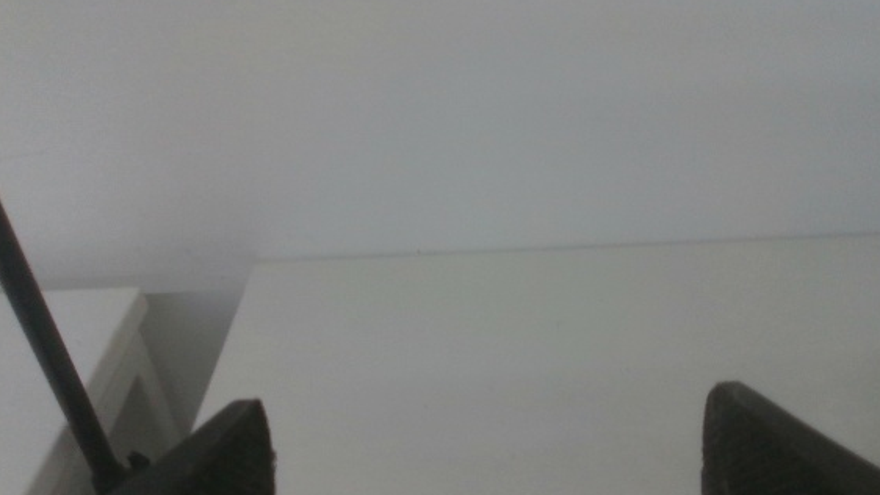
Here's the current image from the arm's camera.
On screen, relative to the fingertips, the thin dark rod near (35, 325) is higher.
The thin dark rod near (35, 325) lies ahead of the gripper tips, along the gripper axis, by 30.0 centimeters.
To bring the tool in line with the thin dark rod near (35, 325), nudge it left.
